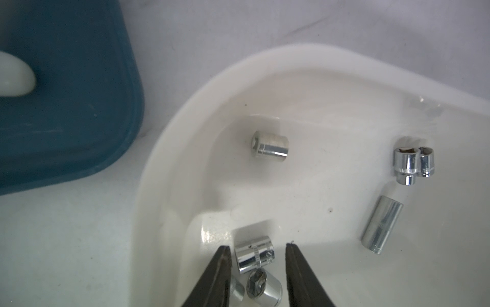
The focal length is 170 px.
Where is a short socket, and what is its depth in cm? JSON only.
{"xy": [270, 146], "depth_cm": 11.0}
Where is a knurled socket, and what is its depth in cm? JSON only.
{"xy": [254, 255], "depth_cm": 12.1}
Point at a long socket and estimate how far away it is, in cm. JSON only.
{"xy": [381, 224], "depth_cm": 15.3}
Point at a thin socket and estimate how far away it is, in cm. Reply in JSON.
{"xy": [237, 291], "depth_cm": 12.8}
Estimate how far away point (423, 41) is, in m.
0.132
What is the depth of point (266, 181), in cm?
11.7
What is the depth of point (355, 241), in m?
0.159
